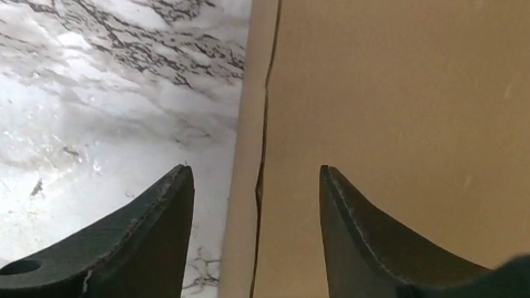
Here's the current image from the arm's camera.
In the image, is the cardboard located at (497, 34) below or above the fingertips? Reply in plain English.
The cardboard located at (497, 34) appears above the fingertips in the image.
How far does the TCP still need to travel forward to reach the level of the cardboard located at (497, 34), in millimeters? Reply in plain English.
Projected onto the approach axis, the distance from the fingertips to the cardboard located at (497, 34) comes to 84 mm.
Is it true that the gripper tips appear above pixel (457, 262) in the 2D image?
Yes.
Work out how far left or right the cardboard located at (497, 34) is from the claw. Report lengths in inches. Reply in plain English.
The left-right offset of the cardboard located at (497, 34) with respect to the end effector is 4.2 in to the right.
